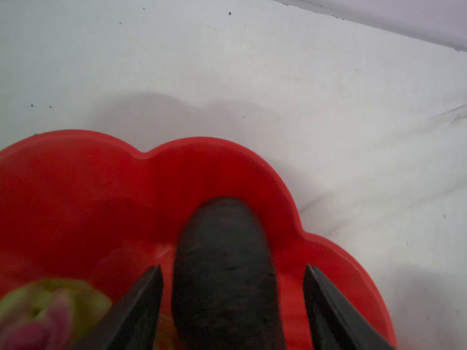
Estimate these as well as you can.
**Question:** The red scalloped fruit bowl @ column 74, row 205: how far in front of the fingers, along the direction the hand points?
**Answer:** The red scalloped fruit bowl @ column 74, row 205: 3.4 centimeters.

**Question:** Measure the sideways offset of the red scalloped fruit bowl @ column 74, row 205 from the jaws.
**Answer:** 8.9 centimeters left to line up with the red scalloped fruit bowl @ column 74, row 205.

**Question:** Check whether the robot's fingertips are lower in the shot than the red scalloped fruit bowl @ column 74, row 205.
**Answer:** Yes.

